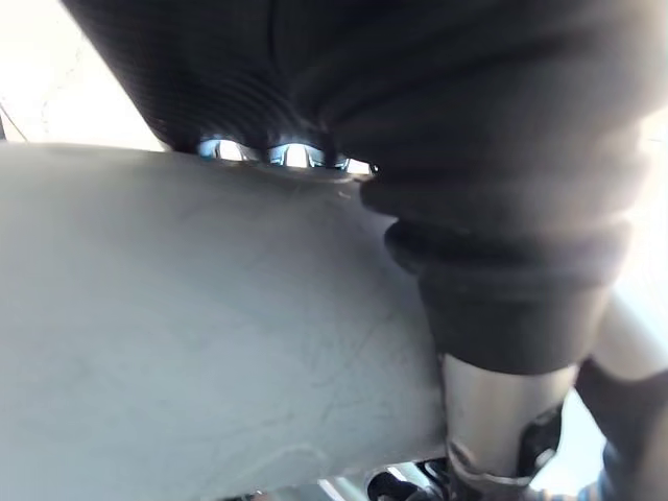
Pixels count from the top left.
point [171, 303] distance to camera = 7.0 centimetres
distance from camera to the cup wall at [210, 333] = 7.1 centimetres
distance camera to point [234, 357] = 7.2 centimetres
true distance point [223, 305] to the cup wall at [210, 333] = 0.7 centimetres
